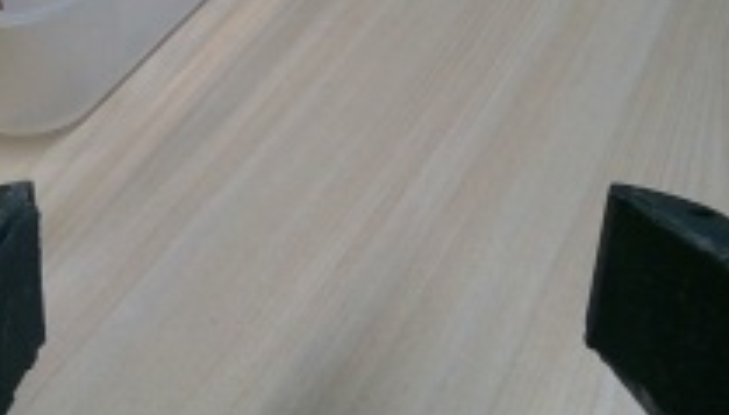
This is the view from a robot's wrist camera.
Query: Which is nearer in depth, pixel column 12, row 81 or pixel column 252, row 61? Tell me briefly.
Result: The closer one is pixel column 12, row 81.
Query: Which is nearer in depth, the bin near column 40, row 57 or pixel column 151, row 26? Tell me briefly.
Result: The closer one is the bin near column 40, row 57.
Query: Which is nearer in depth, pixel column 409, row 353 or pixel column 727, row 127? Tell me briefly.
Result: The closer one is pixel column 409, row 353.
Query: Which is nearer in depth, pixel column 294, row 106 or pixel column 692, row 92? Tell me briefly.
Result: The closer one is pixel column 294, row 106.
